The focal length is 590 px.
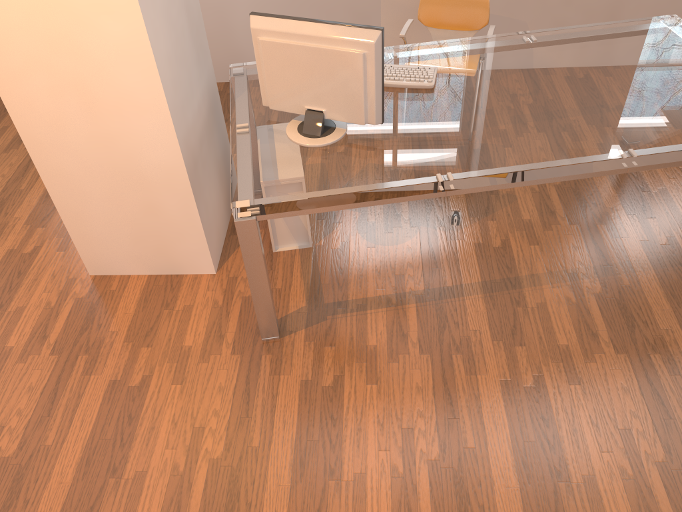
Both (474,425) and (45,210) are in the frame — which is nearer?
(474,425)

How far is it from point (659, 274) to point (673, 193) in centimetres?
65

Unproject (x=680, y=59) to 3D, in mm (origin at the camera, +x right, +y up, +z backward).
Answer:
(1510, 873, -2628)

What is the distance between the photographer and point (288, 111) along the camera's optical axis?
7.75 feet

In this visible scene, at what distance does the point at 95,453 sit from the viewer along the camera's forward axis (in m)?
2.22

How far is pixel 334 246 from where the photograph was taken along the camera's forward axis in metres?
2.97

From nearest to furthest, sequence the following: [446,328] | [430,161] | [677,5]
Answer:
1. [430,161]
2. [446,328]
3. [677,5]

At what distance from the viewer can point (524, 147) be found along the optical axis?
87.0 inches

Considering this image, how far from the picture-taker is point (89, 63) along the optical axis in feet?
6.96

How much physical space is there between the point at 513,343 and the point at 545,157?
0.80 m

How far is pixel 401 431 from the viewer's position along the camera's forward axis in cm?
222

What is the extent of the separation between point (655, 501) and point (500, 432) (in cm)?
54

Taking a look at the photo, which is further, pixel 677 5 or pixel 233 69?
pixel 677 5

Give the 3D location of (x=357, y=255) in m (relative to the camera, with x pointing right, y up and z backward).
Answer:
(0.08, 0.00, -2.91)

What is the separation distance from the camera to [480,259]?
9.35ft

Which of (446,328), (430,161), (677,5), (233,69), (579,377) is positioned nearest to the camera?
(430,161)

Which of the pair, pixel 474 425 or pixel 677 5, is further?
pixel 677 5

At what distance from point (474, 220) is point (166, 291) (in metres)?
1.58

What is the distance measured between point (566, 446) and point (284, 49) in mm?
1780

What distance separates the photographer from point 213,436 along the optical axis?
2.25 metres

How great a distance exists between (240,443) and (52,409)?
799 mm

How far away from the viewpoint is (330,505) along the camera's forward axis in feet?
6.69

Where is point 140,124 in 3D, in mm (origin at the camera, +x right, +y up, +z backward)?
(-777, 510, -2292)
